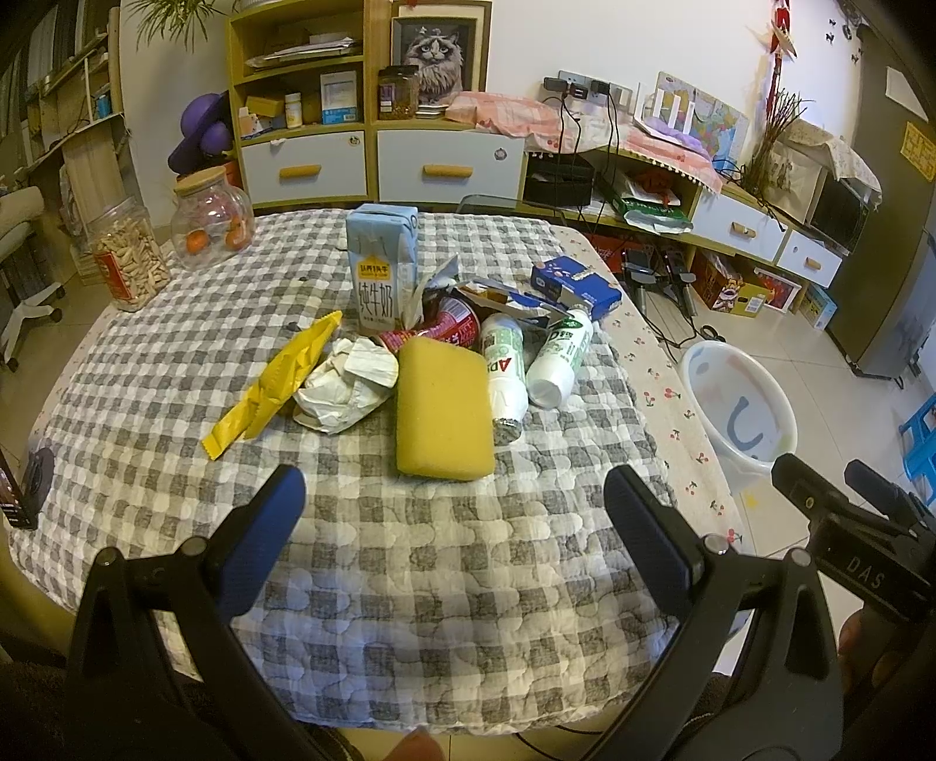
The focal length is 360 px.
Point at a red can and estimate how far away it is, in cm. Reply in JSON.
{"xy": [456, 323], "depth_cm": 27.6}
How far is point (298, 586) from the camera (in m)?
0.171
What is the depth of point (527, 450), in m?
0.252
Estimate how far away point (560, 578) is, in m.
0.185
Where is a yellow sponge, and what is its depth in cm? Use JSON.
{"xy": [443, 408], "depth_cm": 21.4}
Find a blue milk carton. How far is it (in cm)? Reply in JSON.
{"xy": [381, 233], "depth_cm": 25.0}
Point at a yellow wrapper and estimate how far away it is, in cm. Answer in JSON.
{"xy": [281, 379], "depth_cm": 21.8}
